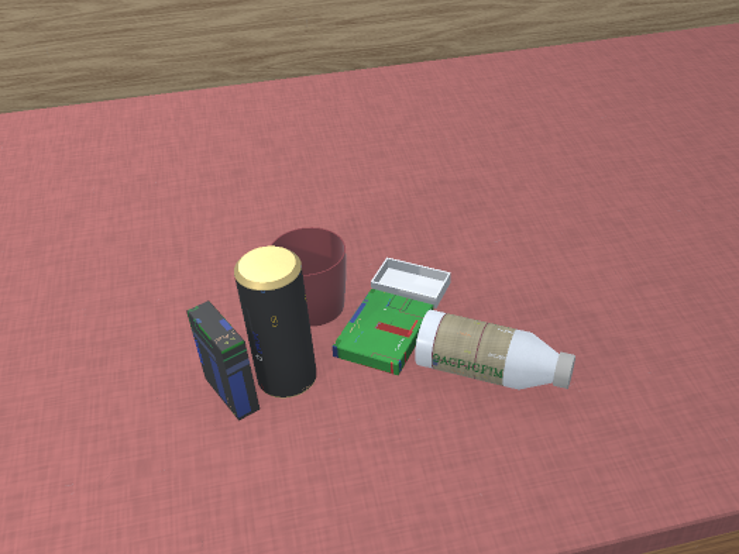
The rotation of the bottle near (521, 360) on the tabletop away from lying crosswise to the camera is 22 deg.
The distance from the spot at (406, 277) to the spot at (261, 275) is 22.9 centimeters.
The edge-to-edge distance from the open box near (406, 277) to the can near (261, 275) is 11.0 centimeters.
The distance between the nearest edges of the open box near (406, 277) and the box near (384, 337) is 0.9 centimeters.
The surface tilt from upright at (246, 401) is 0 deg.
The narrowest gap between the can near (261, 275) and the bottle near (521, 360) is 8.9 centimeters.
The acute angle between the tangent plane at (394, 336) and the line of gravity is 90 deg.
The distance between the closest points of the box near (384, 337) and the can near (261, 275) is 2.0 centimeters.
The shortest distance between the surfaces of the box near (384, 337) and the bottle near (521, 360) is 1.2 centimeters.
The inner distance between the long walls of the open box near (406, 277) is 3.8 centimeters.
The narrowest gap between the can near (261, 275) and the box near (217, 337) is 1.1 centimeters.
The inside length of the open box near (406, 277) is 6.6 centimeters.
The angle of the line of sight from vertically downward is 50 deg.
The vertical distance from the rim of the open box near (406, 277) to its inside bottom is 1.2 centimeters.
